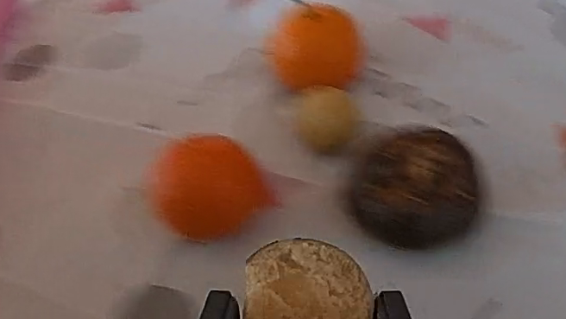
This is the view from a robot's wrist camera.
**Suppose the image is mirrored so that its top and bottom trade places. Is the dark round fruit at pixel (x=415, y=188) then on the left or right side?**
right

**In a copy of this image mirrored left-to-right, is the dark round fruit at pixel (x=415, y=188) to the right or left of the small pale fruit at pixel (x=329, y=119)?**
left

